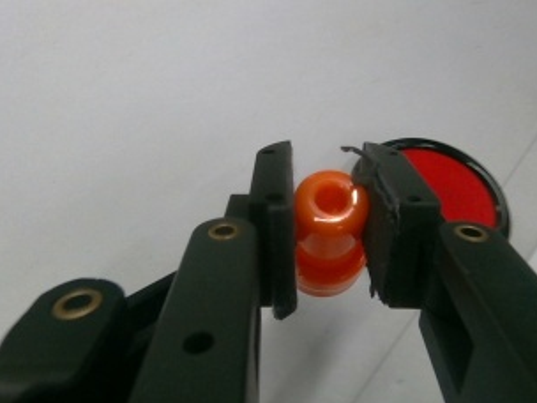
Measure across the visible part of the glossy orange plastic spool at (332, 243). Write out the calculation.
Real span ≈ 3.5 cm
Edges: (332, 172), (332, 294)
Span in pixels = 294 − 172 = 122 px
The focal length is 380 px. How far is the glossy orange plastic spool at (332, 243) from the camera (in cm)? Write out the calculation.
Distance from the camera = focal length × real span ÷ span in pixels = 380 × 3.5 ÷ 122 = 10.9 cm
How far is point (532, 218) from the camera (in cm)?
17.5
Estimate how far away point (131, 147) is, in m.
0.173
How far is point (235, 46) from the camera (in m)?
0.219
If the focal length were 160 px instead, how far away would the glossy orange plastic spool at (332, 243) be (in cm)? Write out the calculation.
Distance from the camera = focal length × real span ÷ span in pixels = 160 × 3.5 ÷ 122 = 4.6 cm
